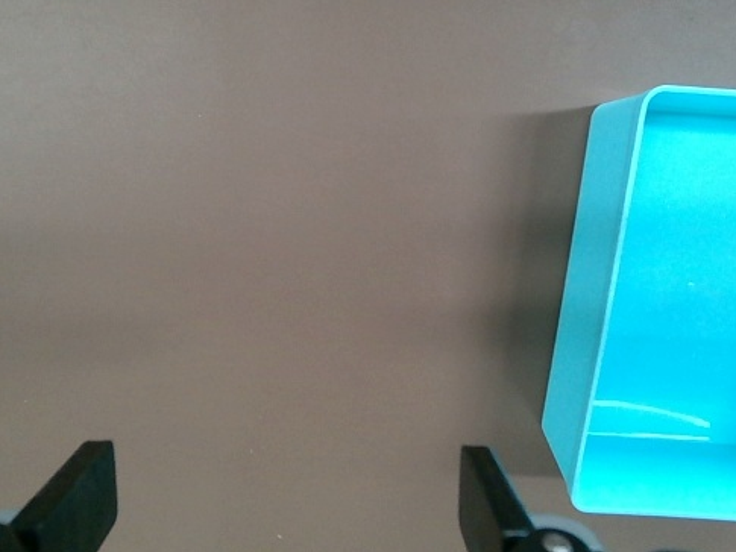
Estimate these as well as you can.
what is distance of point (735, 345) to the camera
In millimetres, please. Its depth is about 555 millimetres.
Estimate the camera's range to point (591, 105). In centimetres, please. Around 49.4 centimetres.
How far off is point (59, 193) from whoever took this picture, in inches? It's about 19.2 inches away.
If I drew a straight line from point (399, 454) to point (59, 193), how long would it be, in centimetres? 38.9 centimetres
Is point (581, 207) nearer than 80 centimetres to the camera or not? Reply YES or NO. YES
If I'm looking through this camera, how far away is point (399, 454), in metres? I'd say 0.569 metres.
